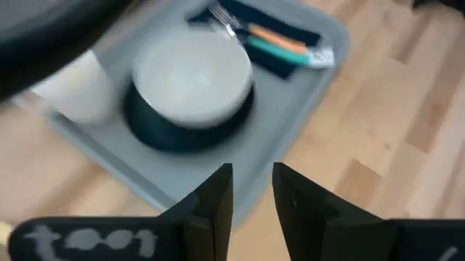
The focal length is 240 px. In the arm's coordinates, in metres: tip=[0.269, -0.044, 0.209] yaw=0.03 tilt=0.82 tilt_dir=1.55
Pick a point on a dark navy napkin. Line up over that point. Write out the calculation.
Dark navy napkin: at (245, 13)
Going straight down, the gripper lands at: (233, 224)
Offset right in the picture ≈ 0.023 m
Offset up in the picture ≈ 0.397 m
Picture right, in the arm's axes = (cos(yaw), sin(yaw)) = (cos(0.03), sin(0.03)) = (1.000, 0.030)
Picture up, in the arm's axes = (-sin(yaw), cos(yaw)) = (-0.030, 1.000)
Move = offset right × picture right + offset up × picture up = 0.023 × (1.000, 0.030) + 0.397 × (-0.030, 1.000) = (0.011, 0.398) m
New position = tip + move = (0.269, -0.044) + (0.011, 0.398) = (0.280, 0.354) m
Length of the move = √(0.011² + 0.398²) = 0.398 m
Lined up before moving (within 0.02 m)? 0.398 ≥ 0.02, so no
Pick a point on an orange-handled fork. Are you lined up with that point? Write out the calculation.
Orange-handled fork: at (291, 44)
Going straight down, the gripper lands at: (233, 224)
Offset right in the picture ≈ 0.103 m
Offset up in the picture ≈ 0.302 m
Picture right, in the arm's axes = (cos(yaw), sin(yaw)) = (cos(0.03), sin(0.03)) = (1.000, 0.030)
Picture up, in the arm's axes = (-sin(yaw), cos(yaw)) = (-0.030, 1.000)
Move = offset right × picture right + offset up × picture up = 0.103 × (1.000, 0.030) + 0.302 × (-0.030, 1.000) = (0.094, 0.305) m
New position = tip + move = (0.269, -0.044) + (0.094, 0.305) = (0.363, 0.261) m
Length of the move = √(0.094² + 0.305²) = 0.319 m
Lined up (within 0.02 m)? 0.319 ≥ 0.02, so no
